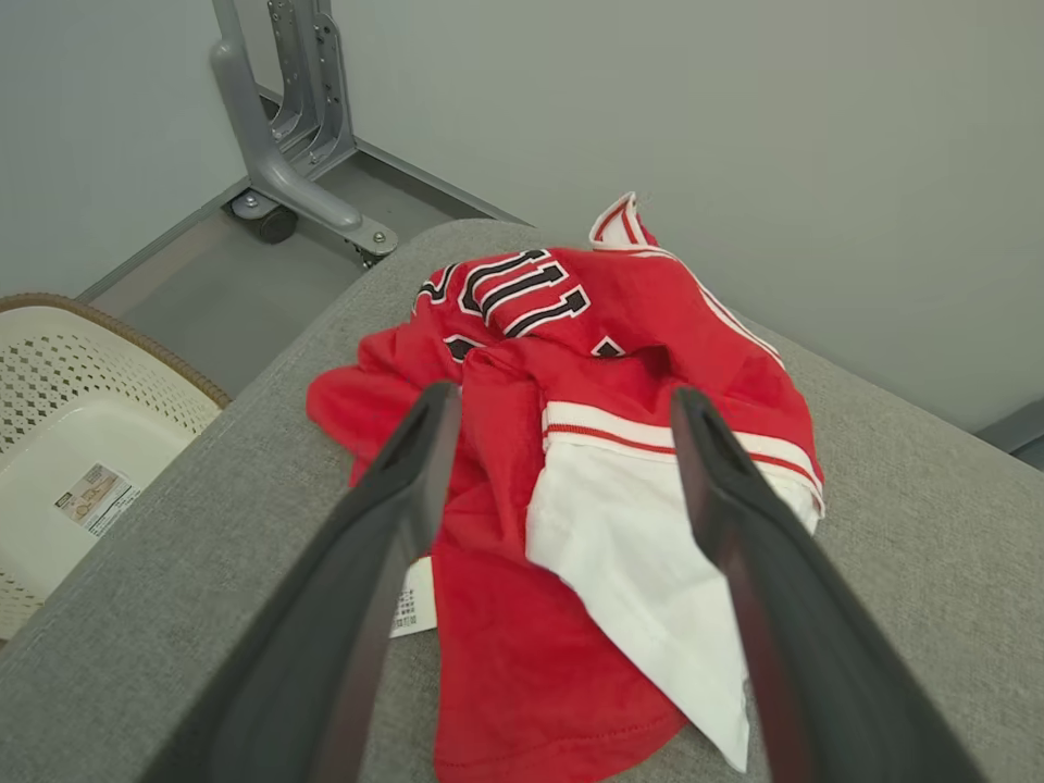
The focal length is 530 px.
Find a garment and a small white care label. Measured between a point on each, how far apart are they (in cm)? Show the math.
Garment: at (571, 333), depth ~ 22.6 cm
Small white care label: at (415, 612), depth ~ 19.5 cm
Offset across the image ~ 12.1 cm
Depth offset = 22.6 - 19.5 = 3.1 cm
Straight-line distance = sqrt(offset across the image**2 + depth offset**2) = sqrt(12.1**2 + 3.1**2) = 12.5 cm
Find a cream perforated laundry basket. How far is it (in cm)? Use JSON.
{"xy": [14, 444], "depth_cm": 41.8}
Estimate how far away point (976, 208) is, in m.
0.414
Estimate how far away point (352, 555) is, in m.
0.072
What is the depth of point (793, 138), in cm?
41.5
